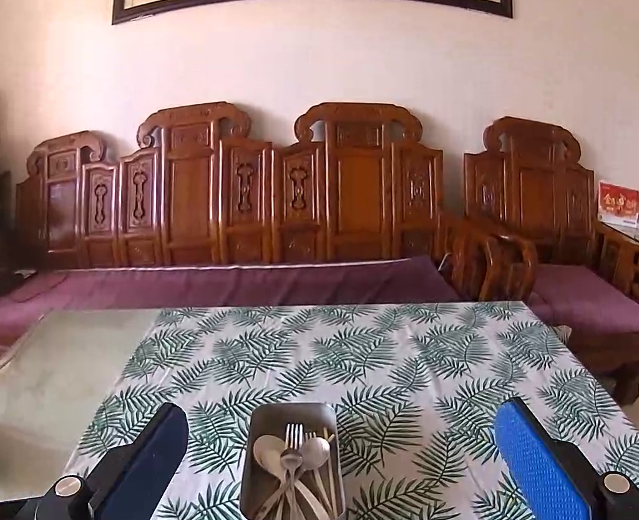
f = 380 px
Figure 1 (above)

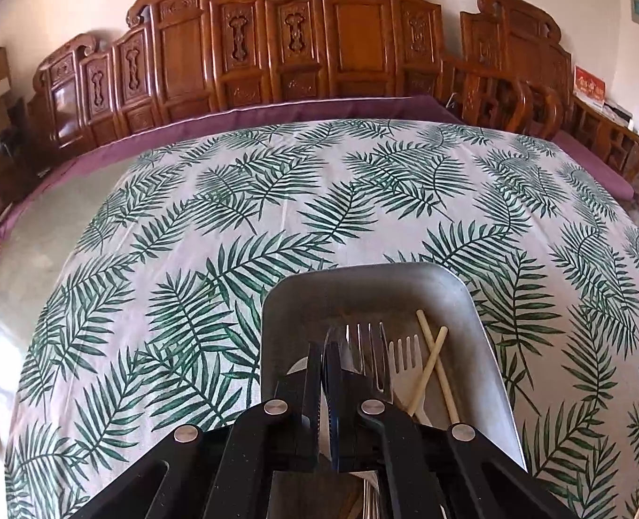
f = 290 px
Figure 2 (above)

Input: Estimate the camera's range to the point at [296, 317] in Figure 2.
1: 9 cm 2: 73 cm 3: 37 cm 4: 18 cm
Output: 4
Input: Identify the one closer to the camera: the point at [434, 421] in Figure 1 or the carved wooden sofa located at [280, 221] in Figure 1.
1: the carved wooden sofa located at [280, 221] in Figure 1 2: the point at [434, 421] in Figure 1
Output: 2
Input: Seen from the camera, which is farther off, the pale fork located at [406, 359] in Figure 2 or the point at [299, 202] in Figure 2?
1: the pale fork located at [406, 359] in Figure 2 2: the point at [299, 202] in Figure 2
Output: 2
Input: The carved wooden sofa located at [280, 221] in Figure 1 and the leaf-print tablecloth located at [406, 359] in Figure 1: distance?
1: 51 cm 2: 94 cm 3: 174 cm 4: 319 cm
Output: 2
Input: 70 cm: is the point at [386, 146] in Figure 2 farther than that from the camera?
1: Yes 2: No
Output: 2
